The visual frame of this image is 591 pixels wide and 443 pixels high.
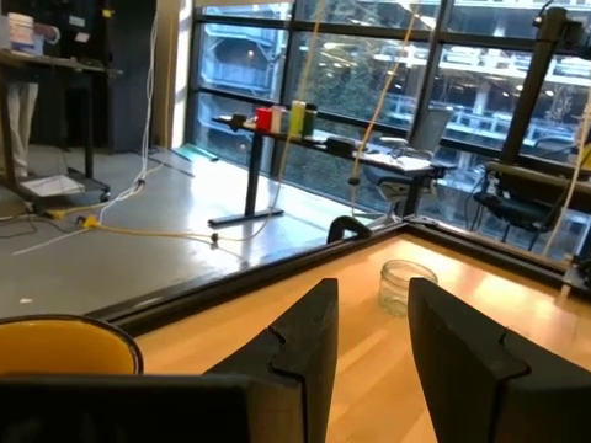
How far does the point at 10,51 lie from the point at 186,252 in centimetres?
174.7

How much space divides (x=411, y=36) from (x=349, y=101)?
30.14 inches

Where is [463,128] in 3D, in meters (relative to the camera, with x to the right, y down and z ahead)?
(1.376, -0.761, 3.152)

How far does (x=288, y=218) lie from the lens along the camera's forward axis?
3.377 metres

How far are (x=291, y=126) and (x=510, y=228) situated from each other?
1.641 metres

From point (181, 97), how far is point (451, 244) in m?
4.483

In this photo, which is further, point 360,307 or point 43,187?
point 43,187

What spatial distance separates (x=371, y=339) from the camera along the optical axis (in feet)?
1.440

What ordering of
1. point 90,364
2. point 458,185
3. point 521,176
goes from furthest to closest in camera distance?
point 458,185 > point 521,176 > point 90,364

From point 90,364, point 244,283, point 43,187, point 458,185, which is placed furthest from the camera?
point 458,185

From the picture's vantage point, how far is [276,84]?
13.602 feet

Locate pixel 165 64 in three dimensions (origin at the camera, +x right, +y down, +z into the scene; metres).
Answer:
(-1.408, -1.716, 4.482)

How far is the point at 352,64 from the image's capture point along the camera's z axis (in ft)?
11.881

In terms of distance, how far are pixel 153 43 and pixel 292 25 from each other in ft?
4.870

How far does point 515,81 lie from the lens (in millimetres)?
2886

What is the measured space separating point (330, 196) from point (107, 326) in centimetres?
353.6

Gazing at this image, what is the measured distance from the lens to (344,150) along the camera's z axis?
2279mm

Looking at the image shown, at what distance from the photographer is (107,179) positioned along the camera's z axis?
3.608m

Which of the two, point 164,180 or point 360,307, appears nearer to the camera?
point 360,307

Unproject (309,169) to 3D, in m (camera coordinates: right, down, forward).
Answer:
(0.144, -0.503, 3.843)

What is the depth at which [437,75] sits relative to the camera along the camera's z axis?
3.218 metres

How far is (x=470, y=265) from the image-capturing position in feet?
2.323

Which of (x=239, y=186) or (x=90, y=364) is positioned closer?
(x=90, y=364)
